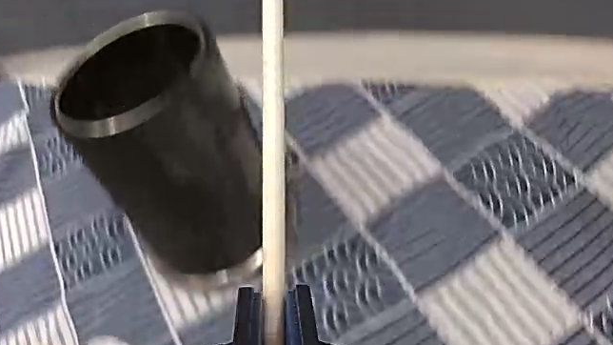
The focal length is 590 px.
Operator: Tell me the actual length of the black cup at [148, 106]. Answer in inches. Tell me briefly.
Robot: About 7.0 inches.
Operator: I need the width of the black cup at [148, 106]. Answer in inches. Tell me briefly.
Robot: About 3.8 inches across.
Operator: So how far away from us is the black cup at [148, 106] in this picture, in inches? Tell me briefly.
Robot: Approximately 11.9 inches.
